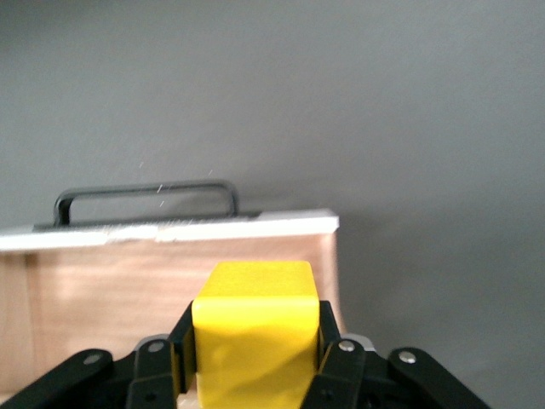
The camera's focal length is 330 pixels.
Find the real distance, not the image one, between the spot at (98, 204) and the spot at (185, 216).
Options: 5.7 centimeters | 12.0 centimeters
12.0 centimeters
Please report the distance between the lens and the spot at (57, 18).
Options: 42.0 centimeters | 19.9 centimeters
42.0 centimeters
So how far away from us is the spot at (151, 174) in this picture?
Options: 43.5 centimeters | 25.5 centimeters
43.5 centimeters
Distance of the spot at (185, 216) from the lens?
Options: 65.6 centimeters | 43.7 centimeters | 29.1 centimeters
43.7 centimeters
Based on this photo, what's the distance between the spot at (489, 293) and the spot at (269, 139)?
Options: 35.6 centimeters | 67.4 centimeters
35.6 centimeters
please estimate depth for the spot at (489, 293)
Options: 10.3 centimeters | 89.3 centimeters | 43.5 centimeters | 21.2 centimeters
43.5 centimeters
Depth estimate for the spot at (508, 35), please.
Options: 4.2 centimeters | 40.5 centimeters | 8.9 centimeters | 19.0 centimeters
40.5 centimeters
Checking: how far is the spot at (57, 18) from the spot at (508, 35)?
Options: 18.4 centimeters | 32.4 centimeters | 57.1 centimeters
57.1 centimeters
